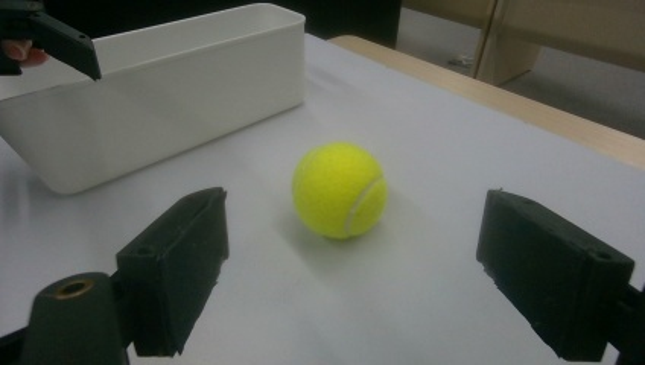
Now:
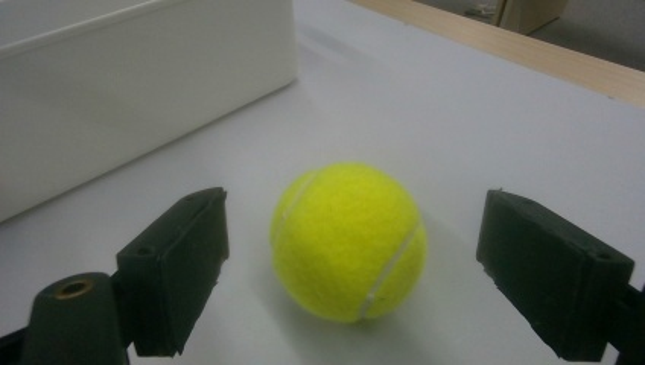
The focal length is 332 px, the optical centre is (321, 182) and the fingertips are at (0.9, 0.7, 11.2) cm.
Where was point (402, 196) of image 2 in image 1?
[372, 159]
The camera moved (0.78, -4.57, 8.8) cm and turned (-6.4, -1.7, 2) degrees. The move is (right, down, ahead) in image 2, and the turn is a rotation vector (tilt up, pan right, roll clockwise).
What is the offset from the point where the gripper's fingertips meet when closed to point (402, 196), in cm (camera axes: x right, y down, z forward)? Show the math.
Match in image 1: (372, 159)
Lens distortion: small
Without the rotation = (372, 159) rotated by (6.4, 1.7, -2) degrees = (381, 119)
Parallax in y = 119 - 196 = -77 px
Pixels from centre = 119 - 182 = -63 px
Depth = (focal length · move down - pixels from centre · move ahead) / parallax = (332 · (-4.57) - (-63) · 8.8) / (-77) = (-1517.24 - (-554.4)) / (-77) = -962.84 / (-77) = 12.5 cm
Right of the camera = (x - centre x) · depth / focal length = (402 - 321) · 12.5 / 332 = 3.0 cm
Down from the camera = (y - centre y) · depth / focal length = (196 - 182) · 12.5 / 332 = 0.5 cm
Offset = (right, down, depth) - fingertips = (3.0, 0.5, 12.5) - (0.9, 0.7, 11.2) = (2.1, -0.2, 1.3) cm
Is that point where the fingertips would close? maybe
